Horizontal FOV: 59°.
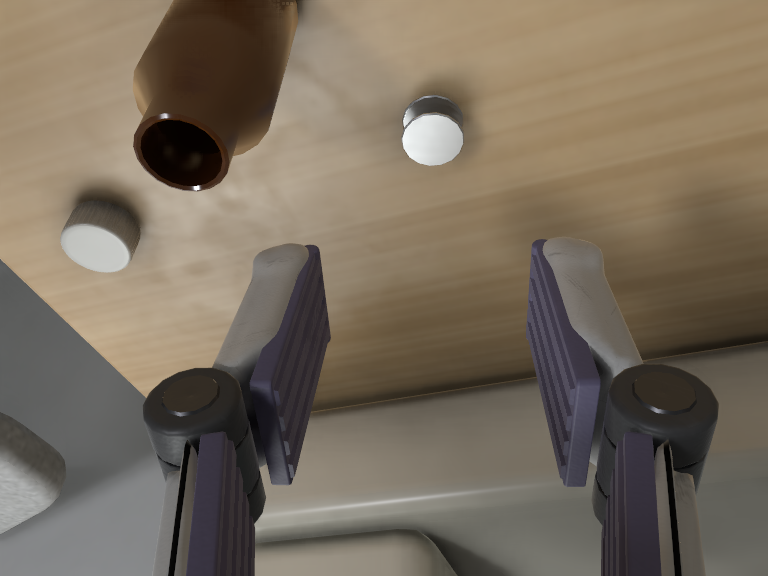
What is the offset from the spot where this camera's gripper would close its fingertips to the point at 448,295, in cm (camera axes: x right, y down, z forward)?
(2.0, -0.5, 16.4)

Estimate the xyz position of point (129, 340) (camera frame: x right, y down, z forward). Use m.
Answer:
(-0.124, 0.026, 0.334)

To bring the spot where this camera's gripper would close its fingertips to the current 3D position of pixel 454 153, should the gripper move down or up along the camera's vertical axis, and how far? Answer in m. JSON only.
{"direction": "up", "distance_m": 0.053}

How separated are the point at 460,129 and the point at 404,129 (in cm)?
1.8

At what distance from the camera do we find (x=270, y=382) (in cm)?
10.7

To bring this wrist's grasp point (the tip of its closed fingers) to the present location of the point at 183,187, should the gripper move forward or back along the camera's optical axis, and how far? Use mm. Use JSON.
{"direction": "forward", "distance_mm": 29}

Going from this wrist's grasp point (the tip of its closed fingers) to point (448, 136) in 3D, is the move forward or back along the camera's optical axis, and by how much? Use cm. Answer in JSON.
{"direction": "forward", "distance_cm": 8.9}

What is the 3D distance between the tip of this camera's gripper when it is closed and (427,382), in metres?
0.217

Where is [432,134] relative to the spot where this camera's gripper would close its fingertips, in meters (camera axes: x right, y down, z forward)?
(0.008, -0.058, 0.089)

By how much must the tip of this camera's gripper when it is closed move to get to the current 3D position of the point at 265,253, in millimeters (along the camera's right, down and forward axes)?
(-32, -15, 3)

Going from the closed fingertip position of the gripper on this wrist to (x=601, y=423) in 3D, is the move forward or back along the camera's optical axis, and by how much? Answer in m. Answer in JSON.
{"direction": "back", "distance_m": 0.022}

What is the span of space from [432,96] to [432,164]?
0.073 ft

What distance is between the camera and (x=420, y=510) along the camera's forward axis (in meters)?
0.313

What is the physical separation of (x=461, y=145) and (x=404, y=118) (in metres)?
0.022

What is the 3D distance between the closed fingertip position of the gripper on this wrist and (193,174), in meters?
0.073

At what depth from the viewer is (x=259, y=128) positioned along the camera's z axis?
17.4 centimetres

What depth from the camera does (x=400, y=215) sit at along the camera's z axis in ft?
0.875

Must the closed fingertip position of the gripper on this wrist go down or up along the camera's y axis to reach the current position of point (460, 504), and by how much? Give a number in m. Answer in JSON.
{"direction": "down", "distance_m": 0.089}

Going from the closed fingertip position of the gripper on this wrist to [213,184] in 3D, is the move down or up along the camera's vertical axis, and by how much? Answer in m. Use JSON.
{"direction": "up", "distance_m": 0.033}

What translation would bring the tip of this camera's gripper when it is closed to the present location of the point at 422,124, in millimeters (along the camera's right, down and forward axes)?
(4, -61, 86)
